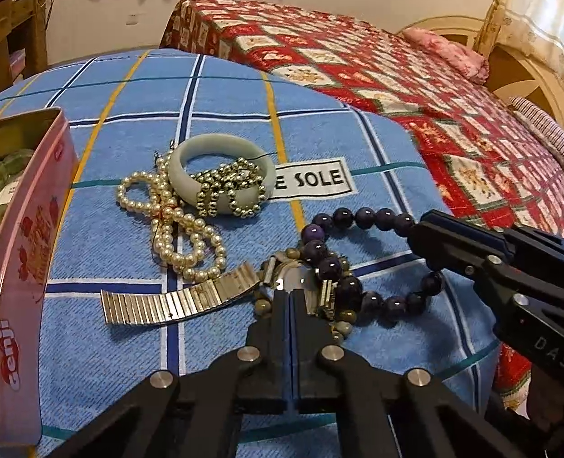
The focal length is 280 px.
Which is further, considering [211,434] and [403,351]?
[403,351]

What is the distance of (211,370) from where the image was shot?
0.071 m

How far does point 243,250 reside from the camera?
0.155 m

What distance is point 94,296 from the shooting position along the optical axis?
11.4cm

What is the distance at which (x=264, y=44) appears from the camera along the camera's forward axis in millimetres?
463

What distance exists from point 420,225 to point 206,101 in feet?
0.688

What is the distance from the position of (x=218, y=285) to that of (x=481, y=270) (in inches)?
4.89

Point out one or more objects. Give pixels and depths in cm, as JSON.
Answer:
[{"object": "blue checked table", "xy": [237, 104], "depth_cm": 23.8}, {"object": "wristwatch", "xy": [282, 276], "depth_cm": 13.9}]

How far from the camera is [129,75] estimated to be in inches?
9.55

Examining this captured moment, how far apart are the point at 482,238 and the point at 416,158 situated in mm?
118

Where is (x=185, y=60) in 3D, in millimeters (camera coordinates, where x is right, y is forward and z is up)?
(-120, 284, 206)

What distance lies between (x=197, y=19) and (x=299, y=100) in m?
0.723

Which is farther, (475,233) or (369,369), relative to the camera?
(475,233)

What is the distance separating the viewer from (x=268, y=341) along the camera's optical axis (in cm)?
8.6

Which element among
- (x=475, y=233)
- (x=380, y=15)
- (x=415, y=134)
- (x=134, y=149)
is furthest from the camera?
(x=380, y=15)

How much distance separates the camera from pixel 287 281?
0.138 metres

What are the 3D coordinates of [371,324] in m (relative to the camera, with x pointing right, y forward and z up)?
(0.047, 0.135, -0.050)

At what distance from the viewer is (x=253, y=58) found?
0.438 metres
